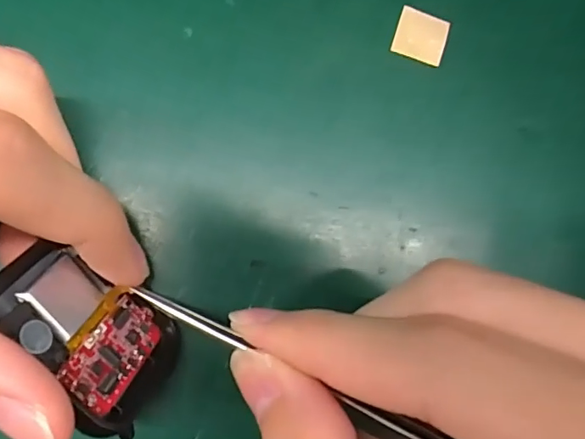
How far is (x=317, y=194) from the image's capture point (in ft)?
1.046

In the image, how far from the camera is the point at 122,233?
11.2 cm

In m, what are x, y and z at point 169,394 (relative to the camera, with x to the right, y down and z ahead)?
(-0.033, 0.047, 0.134)

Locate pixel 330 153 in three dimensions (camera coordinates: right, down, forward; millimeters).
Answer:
(22, -40, 314)

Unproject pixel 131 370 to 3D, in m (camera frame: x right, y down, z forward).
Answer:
(-0.039, 0.036, 0.118)

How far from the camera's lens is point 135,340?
123 millimetres

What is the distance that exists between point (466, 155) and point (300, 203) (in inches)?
4.01

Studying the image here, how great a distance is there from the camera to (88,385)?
108 mm

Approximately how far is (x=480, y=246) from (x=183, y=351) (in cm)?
16.9

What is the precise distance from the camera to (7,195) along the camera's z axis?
0.085 metres

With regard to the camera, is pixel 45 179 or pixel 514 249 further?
pixel 514 249

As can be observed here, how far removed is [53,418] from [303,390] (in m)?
0.049

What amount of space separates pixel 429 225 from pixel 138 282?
19.1 centimetres

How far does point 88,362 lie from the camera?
0.111m

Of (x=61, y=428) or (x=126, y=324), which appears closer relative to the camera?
(x=61, y=428)

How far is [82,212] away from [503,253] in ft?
0.652

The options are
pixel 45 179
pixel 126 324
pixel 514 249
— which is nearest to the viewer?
pixel 45 179

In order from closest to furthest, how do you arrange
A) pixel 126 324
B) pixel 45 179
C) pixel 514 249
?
pixel 45 179 → pixel 126 324 → pixel 514 249

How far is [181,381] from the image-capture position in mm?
136

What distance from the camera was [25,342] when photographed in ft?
0.327

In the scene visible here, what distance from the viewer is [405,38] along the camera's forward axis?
6.26 inches

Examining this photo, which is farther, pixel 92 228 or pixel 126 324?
pixel 126 324

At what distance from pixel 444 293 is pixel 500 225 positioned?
0.155m
